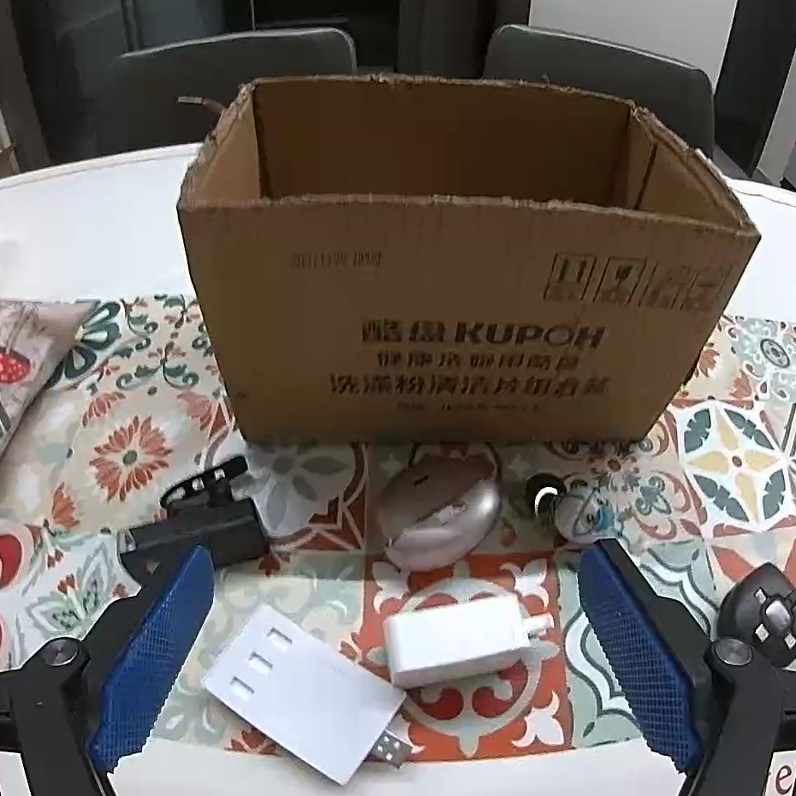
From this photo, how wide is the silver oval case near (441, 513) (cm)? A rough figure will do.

approximately 6cm

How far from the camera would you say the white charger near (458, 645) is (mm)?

approximately 176mm

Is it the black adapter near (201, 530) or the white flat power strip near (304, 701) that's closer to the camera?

the white flat power strip

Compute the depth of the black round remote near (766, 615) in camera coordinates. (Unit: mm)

approximately 192mm

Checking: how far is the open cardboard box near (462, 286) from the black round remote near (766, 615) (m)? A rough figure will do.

approximately 0.21m

